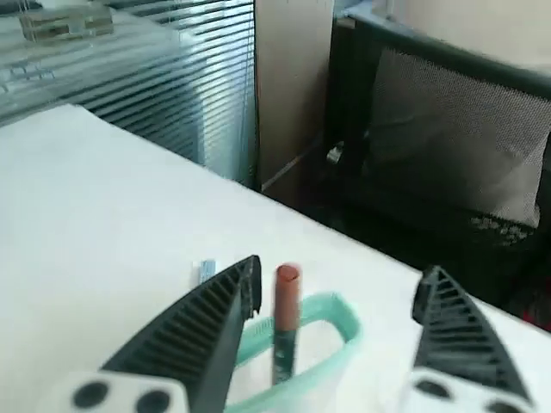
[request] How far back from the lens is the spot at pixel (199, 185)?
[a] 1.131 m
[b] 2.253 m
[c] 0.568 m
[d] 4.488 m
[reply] c
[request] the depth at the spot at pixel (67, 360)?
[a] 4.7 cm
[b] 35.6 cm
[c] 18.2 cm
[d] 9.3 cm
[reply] b
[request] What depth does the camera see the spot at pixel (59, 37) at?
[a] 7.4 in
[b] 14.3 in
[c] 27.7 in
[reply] c
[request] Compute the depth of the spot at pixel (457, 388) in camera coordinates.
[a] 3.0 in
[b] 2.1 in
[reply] a
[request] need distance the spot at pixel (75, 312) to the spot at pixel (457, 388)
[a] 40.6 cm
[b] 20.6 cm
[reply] a
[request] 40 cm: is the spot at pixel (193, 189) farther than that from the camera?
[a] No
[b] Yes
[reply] b
